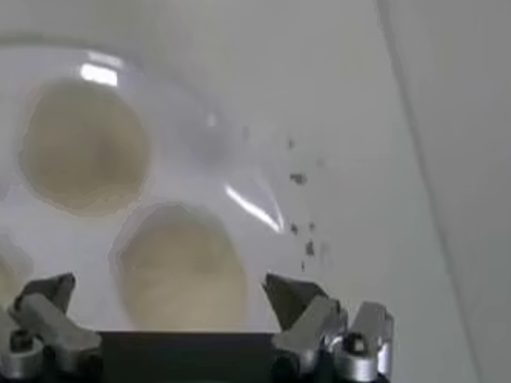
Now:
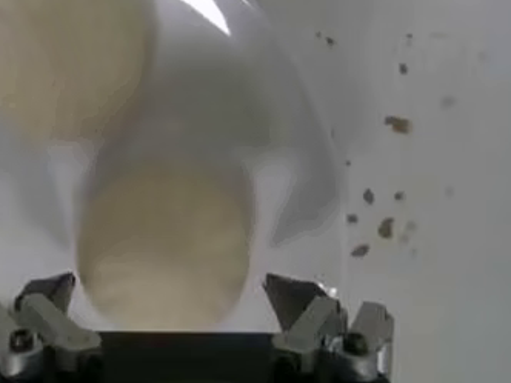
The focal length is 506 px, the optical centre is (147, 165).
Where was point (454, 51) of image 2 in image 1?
[319, 129]
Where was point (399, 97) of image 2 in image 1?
[295, 161]
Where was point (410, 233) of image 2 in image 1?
[324, 251]
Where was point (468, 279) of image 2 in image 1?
[366, 278]
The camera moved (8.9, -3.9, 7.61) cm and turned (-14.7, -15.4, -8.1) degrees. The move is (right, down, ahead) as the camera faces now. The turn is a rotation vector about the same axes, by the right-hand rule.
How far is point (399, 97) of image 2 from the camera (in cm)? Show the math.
In image 1: (295, 161)
Lens distortion: small
With the camera's turn undone = (295, 161) rotated by (14.7, 15.4, 8.1) degrees = (477, 54)
Shift in x = 477 − 399 = 78 px
Pixels from centre = 477 − 147 = 330 px
Depth = (focal length × move right − pixels from centre × move ahead) ÷ shift = (506 × 8.9 − 330 × 7.61) ÷ 78 = (4503.4 − 2511.3) ÷ 78 = 1992.1 ÷ 78 = 25.5 cm
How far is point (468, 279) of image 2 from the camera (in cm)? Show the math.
In image 1: (366, 278)
Lens distortion: small
With the camera's turn undone = (366, 278) rotated by (14.7, 15.4, 8.1) degrees = (529, 198)
Shift in y = 198 − 279 = -81 px
Pixels from centre = 198 − 165 = 33 px
Depth = (focal length × move down − pixels from centre × move ahead) ÷ shift = (506 × (-3.9) − 33 × 7.61) ÷ (-81) = (-1973.4 − 251.13) ÷ (-81) = -2224.53 ÷ (-81) = 27.5 cm
